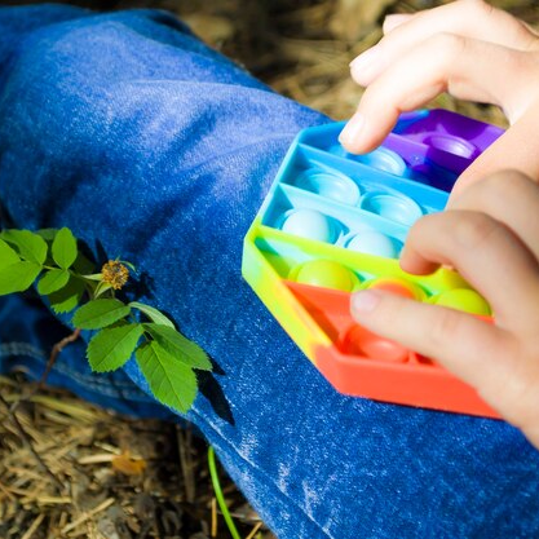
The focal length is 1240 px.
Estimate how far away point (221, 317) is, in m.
0.471
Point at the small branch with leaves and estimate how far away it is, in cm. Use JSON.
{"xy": [88, 305], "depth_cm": 45.6}
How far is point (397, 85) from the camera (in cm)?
46.9
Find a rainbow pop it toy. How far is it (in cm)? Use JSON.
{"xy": [362, 250], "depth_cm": 46.6}
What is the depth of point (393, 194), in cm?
49.4
